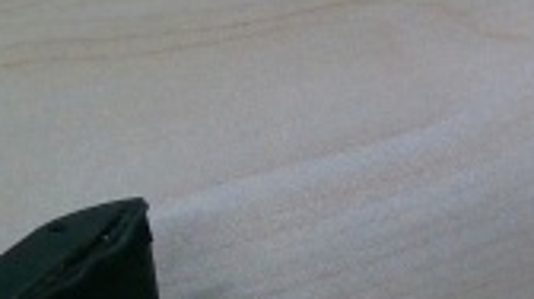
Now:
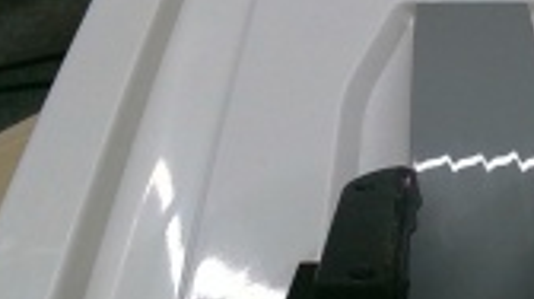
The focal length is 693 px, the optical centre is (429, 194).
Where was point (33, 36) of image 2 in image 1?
out of view
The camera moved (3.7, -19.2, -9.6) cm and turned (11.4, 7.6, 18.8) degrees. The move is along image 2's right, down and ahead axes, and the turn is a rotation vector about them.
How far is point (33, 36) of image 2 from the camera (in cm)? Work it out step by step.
Match in image 1: out of view, so can't triangulate
Depth ≈ 150.4 cm
